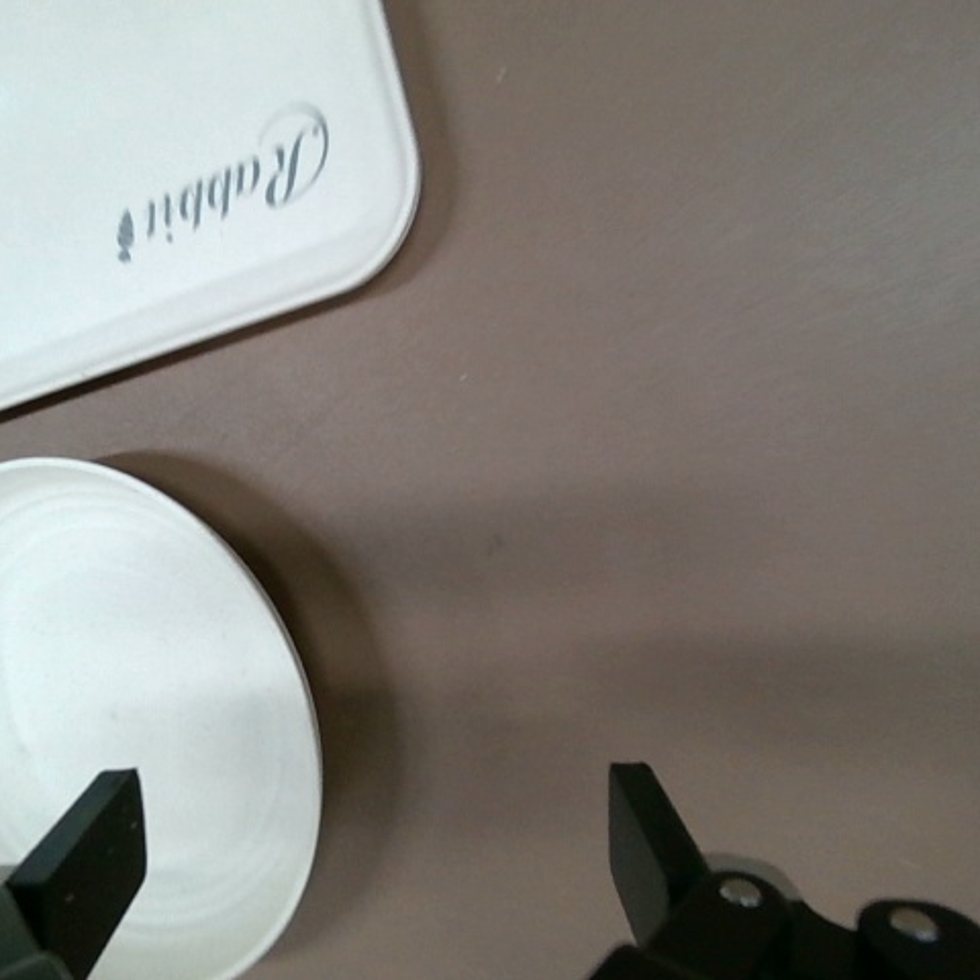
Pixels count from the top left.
- The plate located at (68, 631): left or right of the hand?
- Left.
- Along the gripper's pointing direction, would the plate located at (68, 631) lie beyond a 3 inches advance?
- Yep.
